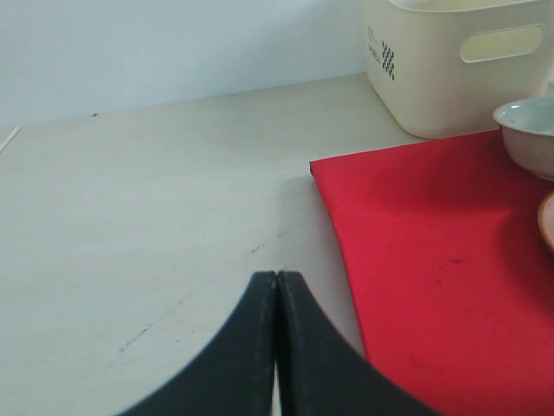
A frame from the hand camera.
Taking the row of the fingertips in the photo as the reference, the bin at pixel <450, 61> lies above it.
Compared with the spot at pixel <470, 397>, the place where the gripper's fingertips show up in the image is higher.
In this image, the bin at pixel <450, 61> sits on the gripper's right.
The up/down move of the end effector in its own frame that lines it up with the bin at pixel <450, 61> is 4.2 cm up.
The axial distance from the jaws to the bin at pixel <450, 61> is 33.1 cm.
